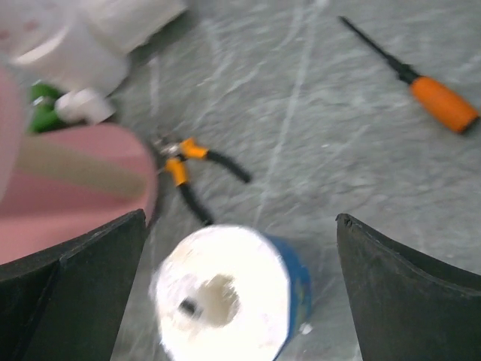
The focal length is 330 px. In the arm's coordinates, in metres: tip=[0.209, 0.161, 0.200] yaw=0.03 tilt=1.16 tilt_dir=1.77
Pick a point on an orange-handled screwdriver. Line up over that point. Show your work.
Orange-handled screwdriver: pixel (443, 103)
Spot straight below the gripper: (316, 244)
Offset right in the picture ≈ 0.124 m
Offset up in the picture ≈ 0.120 m
Picture right, in the arm's axes = (cos(yaw), sin(yaw)) = (cos(0.03), sin(0.03)) = (1.000, 0.030)
Picture up, in the arm's axes = (-sin(yaw), cos(yaw)) = (-0.030, 1.000)
Move = offset right · picture right + offset up · picture up = 0.124 · (1.000, 0.030) + 0.120 · (-0.030, 1.000) = (0.120, 0.124) m
New position = tip + move = (0.209, 0.161) + (0.120, 0.124) = (0.329, 0.285) m
Length of the move = √(0.120² + 0.124²) = 0.173 m
Lined up before moving (within 0.02 m)? 0.173 ≥ 0.02, so no
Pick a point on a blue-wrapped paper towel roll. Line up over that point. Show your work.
Blue-wrapped paper towel roll: pixel (232, 283)
Spot straight below the gripper: (316, 244)
Offset right in the picture ≈ -0.043 m
Offset up in the picture ≈ -0.034 m
Picture right, in the arm's axes = (cos(yaw), sin(yaw)) = (cos(0.03), sin(0.03)) = (1.000, 0.030)
Picture up, in the arm's axes = (-sin(yaw), cos(yaw)) = (-0.030, 1.000)
Move = offset right · picture right + offset up · picture up = -0.043 · (1.000, 0.030) + (-0.034) · (-0.030, 1.000) = (-0.042, -0.035) m
New position = tip + move = (0.209, 0.161) + (-0.042, -0.035) = (0.167, 0.126) m
Length of the move = √((-0.042)² + (-0.035)²) = 0.055 m
Lined up before moving (within 0.02 m)? 0.055 ≥ 0.02, so no
